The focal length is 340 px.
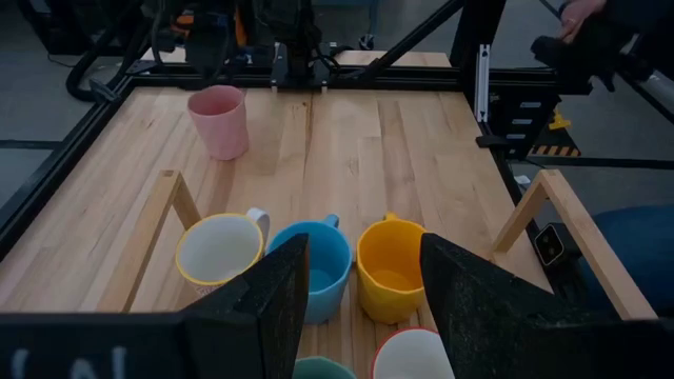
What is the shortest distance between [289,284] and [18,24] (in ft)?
14.27

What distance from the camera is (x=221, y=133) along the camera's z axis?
1.779 feet

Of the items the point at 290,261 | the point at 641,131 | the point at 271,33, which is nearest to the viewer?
the point at 290,261

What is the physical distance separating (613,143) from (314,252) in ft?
7.85

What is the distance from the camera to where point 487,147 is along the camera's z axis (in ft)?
2.08

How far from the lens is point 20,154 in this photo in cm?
186.9

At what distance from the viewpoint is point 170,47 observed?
19.95 inches

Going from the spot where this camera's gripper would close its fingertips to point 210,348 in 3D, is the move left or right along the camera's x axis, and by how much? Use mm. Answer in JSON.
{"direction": "left", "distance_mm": 26}

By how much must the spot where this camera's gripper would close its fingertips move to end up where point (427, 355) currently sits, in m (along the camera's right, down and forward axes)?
(0.061, 0.113, 0.166)

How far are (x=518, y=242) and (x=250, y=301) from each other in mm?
505

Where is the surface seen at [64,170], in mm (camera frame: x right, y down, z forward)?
(-446, -37, 548)

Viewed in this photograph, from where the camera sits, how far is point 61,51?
266.0 centimetres

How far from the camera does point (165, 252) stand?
1.503ft

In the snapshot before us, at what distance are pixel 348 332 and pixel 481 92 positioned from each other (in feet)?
1.79

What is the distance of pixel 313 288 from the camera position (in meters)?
0.42

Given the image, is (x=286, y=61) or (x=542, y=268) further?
(x=286, y=61)

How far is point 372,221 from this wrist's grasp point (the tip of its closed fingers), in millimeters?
400

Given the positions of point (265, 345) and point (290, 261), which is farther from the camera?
point (290, 261)

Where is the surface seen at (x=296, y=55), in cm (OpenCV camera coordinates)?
(-8.8, -28.2, 69.7)

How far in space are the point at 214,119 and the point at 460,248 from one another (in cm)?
49.8

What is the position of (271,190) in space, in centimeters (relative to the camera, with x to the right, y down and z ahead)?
(-10.8, -0.4, 54.4)

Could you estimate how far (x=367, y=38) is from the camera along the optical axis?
275.4 cm

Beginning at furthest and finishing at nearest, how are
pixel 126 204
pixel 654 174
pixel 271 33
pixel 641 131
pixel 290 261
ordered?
pixel 641 131, pixel 654 174, pixel 271 33, pixel 126 204, pixel 290 261

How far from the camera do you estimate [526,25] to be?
3.05 meters

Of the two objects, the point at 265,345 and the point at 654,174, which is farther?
the point at 654,174

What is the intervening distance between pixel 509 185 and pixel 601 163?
1806 mm

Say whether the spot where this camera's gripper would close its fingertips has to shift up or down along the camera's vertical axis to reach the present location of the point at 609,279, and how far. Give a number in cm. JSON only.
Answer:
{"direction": "down", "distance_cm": 4.8}
